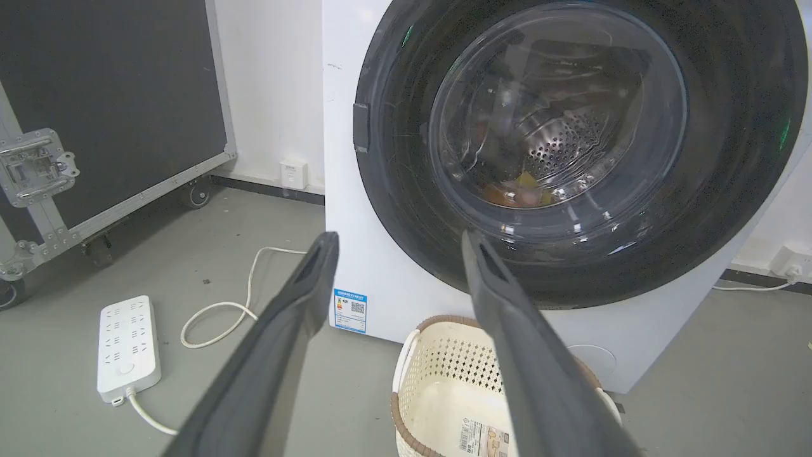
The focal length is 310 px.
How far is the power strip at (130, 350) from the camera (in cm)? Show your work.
True size ≈ 10.9 cm
Endpoints: (98, 354), (157, 347)
Apparent size = √((157 − 98)² + (354 − 347)²) = 59 px
Depth = focal length × true size ÷ apparent size = 310 × 10.9 ÷ 59 = 57.3 cm
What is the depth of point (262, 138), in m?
1.130
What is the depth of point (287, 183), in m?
1.182
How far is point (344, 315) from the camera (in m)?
0.641
